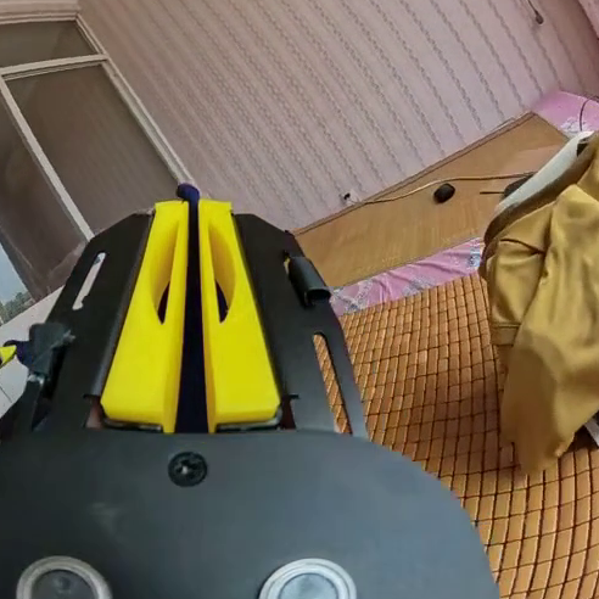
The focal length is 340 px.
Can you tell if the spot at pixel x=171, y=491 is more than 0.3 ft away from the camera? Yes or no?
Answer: No
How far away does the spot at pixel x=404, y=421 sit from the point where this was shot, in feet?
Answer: 2.4 ft
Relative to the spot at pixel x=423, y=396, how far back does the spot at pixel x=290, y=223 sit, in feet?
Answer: 4.4 ft
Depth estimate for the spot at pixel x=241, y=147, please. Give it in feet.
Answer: 6.1 ft
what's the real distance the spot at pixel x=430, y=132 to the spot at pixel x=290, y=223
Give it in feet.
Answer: 3.1 ft
